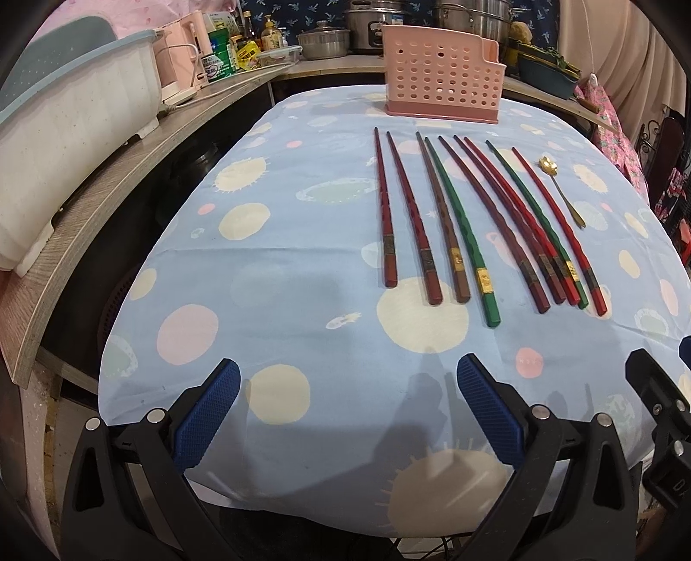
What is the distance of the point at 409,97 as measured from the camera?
0.310 metres

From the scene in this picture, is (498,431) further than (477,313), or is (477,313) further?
(477,313)

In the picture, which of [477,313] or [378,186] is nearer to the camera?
[477,313]

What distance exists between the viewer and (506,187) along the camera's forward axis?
208 mm

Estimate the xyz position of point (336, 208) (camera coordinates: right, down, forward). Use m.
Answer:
(-0.008, -0.057, 0.208)

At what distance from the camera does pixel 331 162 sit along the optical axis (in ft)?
0.835

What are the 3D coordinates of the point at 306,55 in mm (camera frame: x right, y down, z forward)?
(-138, -770, 661)

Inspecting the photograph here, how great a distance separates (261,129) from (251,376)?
1.197 feet

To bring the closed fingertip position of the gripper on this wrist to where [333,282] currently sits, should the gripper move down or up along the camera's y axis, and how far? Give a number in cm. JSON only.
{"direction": "up", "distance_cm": 3.3}

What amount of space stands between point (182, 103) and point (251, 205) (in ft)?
1.457

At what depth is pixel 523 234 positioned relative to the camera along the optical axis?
175mm

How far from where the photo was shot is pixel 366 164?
0.246m

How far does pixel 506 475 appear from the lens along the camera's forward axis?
0.085 m

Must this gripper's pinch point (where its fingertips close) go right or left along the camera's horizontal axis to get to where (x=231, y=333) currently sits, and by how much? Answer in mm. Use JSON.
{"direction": "left", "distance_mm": 70}

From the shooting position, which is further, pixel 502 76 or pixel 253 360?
pixel 502 76

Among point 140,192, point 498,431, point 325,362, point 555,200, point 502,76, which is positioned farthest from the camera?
point 140,192

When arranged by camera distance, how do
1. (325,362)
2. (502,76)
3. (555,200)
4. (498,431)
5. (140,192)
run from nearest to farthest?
1. (498,431)
2. (325,362)
3. (555,200)
4. (502,76)
5. (140,192)

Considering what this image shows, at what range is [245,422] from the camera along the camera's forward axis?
4.55 inches

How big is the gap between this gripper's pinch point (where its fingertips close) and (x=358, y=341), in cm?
1.2

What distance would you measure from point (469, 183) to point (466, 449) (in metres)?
0.216

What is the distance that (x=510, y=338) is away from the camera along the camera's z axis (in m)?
0.131

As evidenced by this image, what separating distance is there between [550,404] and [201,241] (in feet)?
0.909

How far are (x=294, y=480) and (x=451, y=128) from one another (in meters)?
0.392

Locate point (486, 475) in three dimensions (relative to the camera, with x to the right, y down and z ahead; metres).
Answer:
(0.067, 0.094, 0.088)

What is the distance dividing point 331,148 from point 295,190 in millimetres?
87

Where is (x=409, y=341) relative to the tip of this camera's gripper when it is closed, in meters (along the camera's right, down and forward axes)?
(0.034, -0.001, 0.008)

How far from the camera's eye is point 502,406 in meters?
0.069
